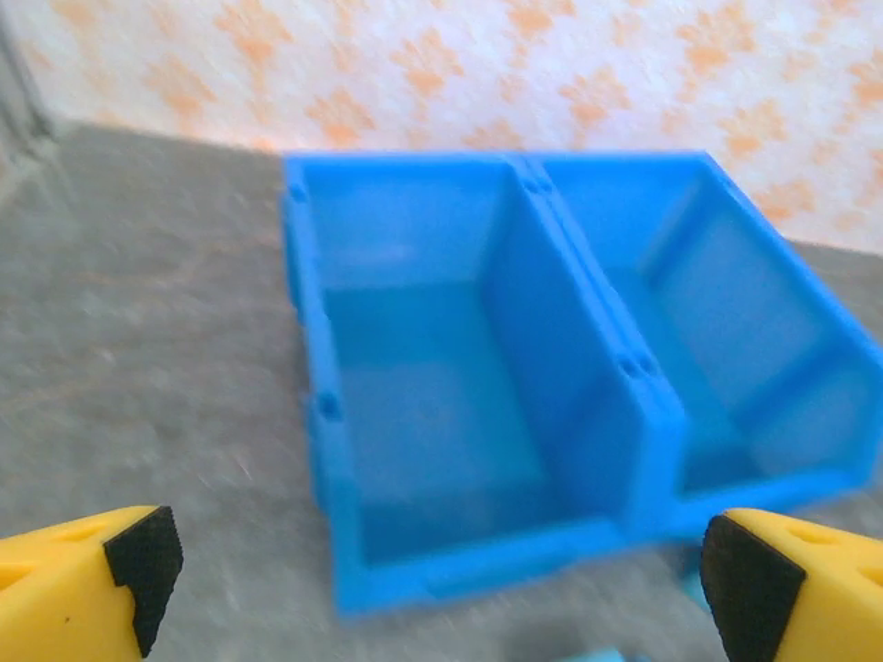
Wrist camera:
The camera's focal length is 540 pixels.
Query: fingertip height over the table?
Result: About 214 mm.
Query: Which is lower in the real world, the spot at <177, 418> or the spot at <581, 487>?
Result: The spot at <177, 418>.
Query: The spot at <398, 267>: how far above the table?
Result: About 21 mm.
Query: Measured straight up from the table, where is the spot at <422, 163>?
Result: About 110 mm.
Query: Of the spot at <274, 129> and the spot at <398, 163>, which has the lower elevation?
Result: The spot at <274, 129>.
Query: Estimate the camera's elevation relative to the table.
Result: About 308 mm.
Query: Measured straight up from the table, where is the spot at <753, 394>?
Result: About 35 mm.
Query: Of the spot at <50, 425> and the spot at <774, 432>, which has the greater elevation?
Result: The spot at <774, 432>.
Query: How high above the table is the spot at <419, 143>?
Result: About 27 mm.
